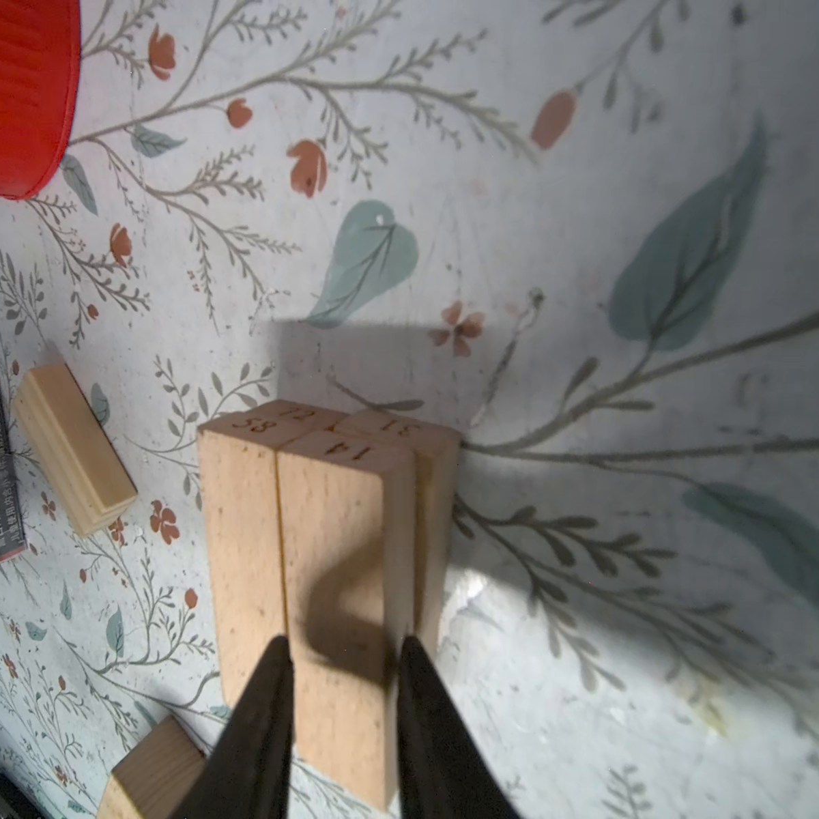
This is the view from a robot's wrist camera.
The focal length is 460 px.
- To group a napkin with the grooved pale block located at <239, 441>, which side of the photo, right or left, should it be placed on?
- left
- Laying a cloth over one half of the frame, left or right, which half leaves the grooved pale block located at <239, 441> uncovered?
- right
